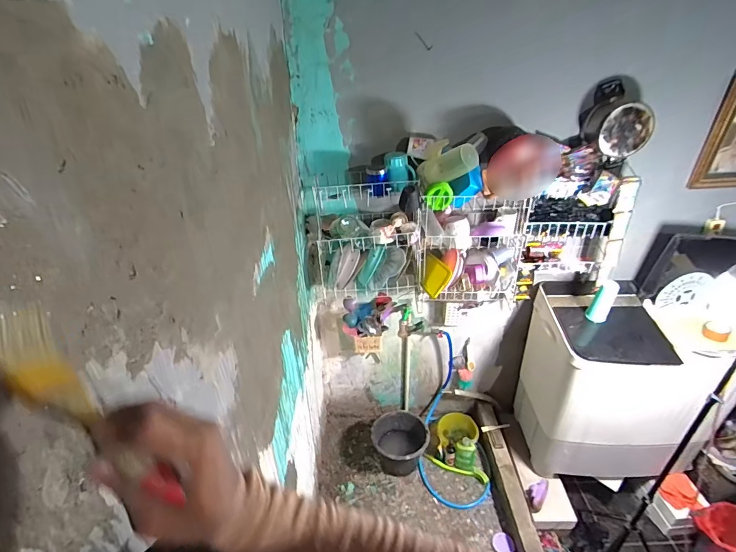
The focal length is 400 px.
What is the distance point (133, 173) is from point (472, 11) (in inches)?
64.48

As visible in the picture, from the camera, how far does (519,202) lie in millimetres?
1493

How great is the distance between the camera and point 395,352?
2.176 meters

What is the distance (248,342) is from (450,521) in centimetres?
164.5

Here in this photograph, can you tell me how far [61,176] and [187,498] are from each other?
285 mm

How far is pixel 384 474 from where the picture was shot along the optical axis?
7.144 feet

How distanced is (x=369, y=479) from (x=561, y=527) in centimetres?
94.8

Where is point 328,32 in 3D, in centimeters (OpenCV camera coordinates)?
(-13.5, -83.0, 135.1)

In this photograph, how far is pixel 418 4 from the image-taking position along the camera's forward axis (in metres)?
1.654

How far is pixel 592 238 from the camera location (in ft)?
5.413

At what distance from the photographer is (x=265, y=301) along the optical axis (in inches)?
40.12

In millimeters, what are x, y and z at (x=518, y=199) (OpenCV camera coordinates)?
(564, -285, 1481)

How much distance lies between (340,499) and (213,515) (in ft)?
6.425

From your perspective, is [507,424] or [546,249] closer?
[546,249]

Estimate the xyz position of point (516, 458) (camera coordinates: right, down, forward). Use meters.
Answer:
(0.785, 0.961, 2.087)

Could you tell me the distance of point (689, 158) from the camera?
1640mm

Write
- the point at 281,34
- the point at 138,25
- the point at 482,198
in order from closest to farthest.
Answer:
the point at 138,25
the point at 281,34
the point at 482,198

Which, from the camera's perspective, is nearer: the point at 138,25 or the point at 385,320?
the point at 138,25

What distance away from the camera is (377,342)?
202.7cm

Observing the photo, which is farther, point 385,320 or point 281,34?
point 385,320

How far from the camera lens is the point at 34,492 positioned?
1.006ft

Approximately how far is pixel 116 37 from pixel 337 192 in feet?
3.728

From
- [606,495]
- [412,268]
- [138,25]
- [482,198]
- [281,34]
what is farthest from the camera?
[606,495]
